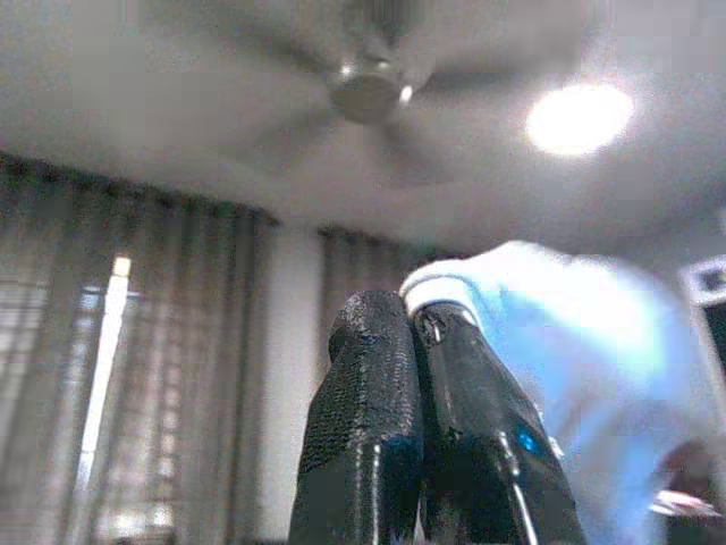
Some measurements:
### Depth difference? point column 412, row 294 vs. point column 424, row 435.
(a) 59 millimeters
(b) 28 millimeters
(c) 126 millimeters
(b) 28 millimeters

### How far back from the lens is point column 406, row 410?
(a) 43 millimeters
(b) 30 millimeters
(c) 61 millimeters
(c) 61 millimeters

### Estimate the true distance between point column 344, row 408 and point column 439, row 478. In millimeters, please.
16 millimeters.

